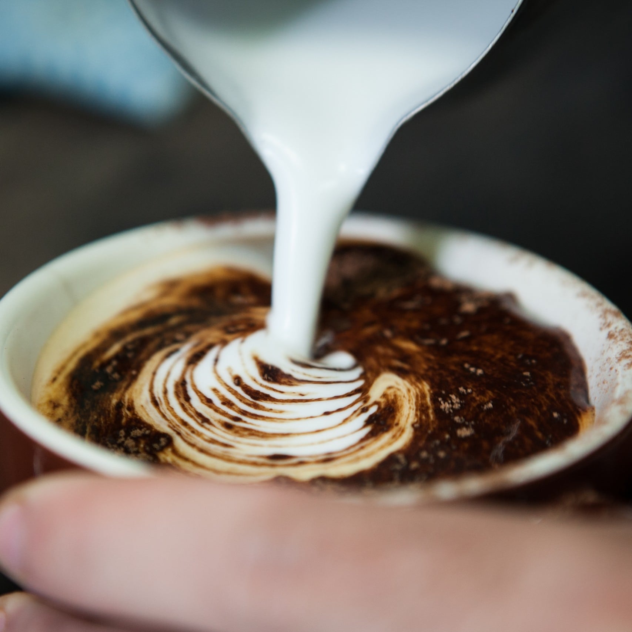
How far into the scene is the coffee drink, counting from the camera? approximately 134 mm
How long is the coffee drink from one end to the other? approximately 78 mm
